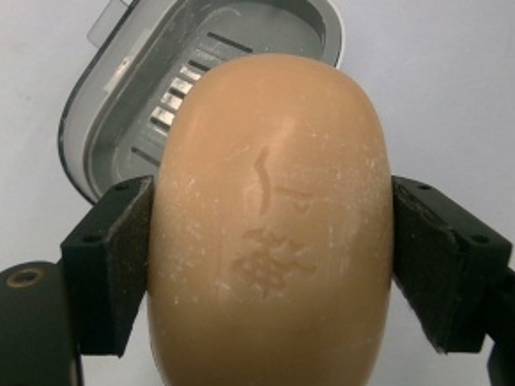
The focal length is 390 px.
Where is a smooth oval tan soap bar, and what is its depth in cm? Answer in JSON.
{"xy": [268, 280], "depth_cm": 7.5}
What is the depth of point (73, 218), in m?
0.204
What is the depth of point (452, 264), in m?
0.073
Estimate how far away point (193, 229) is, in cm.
7.8
